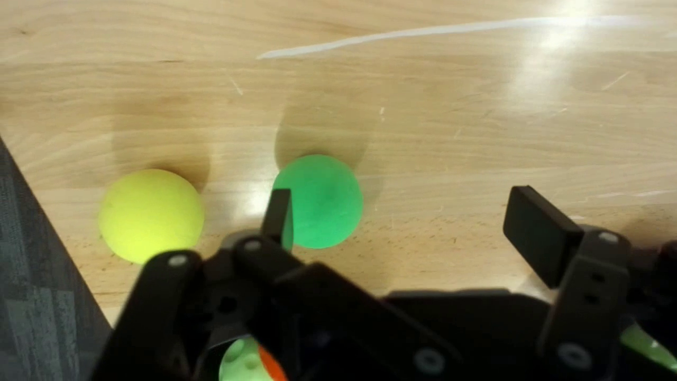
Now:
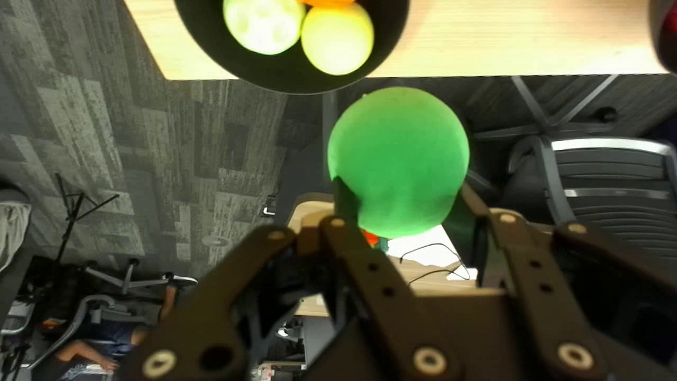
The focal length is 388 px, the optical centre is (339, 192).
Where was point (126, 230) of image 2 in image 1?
out of view
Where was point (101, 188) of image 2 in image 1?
out of view
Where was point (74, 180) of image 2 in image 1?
out of view
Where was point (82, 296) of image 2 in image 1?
out of view
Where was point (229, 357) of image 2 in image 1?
on the gripper
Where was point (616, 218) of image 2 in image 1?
out of view
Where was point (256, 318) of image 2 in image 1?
on the gripper
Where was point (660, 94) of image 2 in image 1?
hidden
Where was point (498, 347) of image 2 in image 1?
on the gripper
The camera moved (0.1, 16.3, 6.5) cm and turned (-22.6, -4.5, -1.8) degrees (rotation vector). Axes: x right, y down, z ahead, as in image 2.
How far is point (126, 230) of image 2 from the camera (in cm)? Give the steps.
Same point in image 1: out of view, so can't triangulate
Estimated depth ≈ 238.2 cm
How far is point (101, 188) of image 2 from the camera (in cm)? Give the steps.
Same point in image 1: out of view, so can't triangulate
Estimated depth ≈ 200.8 cm
